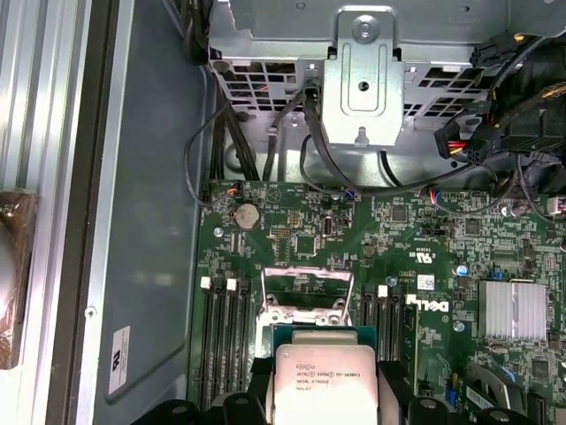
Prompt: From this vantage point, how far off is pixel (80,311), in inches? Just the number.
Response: 5.4

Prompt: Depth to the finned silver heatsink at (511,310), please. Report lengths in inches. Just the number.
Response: 10.4

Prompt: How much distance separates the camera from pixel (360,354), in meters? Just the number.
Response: 0.143

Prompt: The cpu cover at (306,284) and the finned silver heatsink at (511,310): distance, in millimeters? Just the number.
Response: 157

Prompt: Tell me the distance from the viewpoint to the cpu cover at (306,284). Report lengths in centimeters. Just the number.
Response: 28.1

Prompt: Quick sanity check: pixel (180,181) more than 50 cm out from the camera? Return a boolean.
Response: false

